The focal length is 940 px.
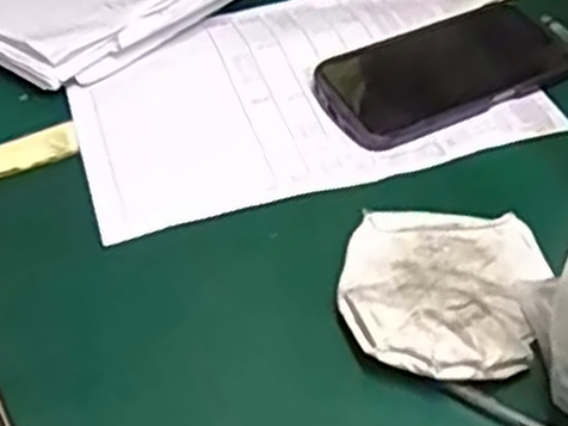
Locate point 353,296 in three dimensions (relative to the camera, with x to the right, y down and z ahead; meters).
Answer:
(0.035, 0.041, 0.469)

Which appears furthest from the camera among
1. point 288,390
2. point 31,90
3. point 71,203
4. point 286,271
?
point 31,90

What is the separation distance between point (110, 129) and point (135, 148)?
0.021 metres

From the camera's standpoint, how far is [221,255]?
50.1 centimetres

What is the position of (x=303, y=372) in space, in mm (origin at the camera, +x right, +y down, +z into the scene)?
(9, 74, 443)

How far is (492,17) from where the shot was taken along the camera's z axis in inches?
25.25

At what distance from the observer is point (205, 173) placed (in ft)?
2.184

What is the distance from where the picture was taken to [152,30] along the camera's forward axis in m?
0.648

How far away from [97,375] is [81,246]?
0.086 m

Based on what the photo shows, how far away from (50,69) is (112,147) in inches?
2.61

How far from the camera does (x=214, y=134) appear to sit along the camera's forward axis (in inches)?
26.45

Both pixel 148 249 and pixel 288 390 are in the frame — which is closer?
pixel 288 390

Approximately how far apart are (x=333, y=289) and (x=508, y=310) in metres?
0.088

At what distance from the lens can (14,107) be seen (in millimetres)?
624

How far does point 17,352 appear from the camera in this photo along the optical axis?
469mm

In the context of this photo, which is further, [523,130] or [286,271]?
[523,130]

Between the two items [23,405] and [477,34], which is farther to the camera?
[477,34]

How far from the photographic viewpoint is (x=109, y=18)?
25.90 inches

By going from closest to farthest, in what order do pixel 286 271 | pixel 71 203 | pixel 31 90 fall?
pixel 286 271 < pixel 71 203 < pixel 31 90

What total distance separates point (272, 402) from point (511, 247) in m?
0.158

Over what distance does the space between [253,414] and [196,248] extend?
109mm

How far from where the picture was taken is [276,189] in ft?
1.823

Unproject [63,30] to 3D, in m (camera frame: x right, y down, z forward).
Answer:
(-0.149, -0.124, 0.641)
